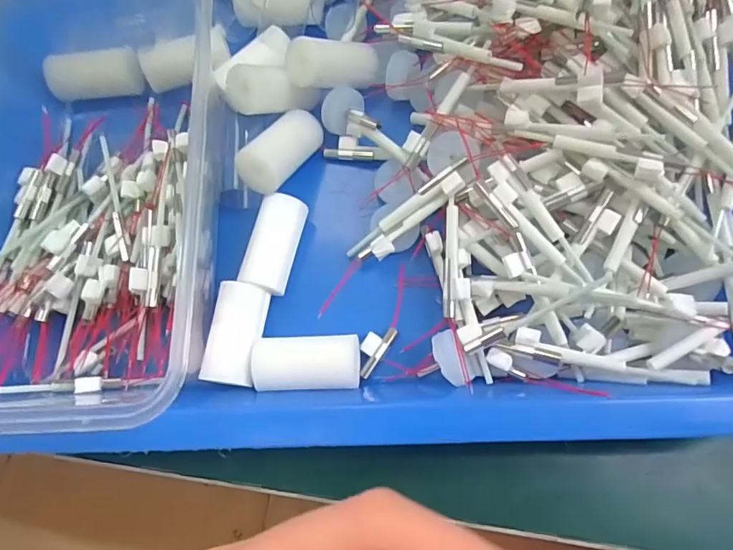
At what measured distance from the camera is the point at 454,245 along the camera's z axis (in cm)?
19.9

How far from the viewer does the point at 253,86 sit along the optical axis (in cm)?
21.0

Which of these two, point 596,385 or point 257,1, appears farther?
point 257,1

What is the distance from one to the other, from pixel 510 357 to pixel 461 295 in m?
0.029

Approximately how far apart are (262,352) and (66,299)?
84 mm

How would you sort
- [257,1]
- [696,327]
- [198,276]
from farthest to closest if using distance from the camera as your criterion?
[257,1]
[198,276]
[696,327]

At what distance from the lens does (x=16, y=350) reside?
197 millimetres

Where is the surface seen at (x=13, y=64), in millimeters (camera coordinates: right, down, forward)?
(-163, -97, 233)

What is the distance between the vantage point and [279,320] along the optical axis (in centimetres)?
21.2

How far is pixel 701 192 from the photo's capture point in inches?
7.65

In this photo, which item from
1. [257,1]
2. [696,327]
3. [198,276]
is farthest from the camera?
[257,1]

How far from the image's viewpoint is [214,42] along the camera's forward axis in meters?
0.236

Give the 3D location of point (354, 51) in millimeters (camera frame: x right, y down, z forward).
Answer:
(-5, -100, 226)

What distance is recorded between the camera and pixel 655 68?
0.194m

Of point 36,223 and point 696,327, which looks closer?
point 696,327

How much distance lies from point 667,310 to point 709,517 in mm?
77

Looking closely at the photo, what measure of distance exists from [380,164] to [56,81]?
15.9cm

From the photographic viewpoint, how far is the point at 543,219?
0.193 metres

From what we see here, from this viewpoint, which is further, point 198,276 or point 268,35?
point 268,35

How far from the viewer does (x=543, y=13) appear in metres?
0.198

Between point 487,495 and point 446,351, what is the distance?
0.057 meters

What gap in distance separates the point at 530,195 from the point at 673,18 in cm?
8.5

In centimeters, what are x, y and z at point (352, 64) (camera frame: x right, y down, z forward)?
(-0.6, -9.5, 22.7)
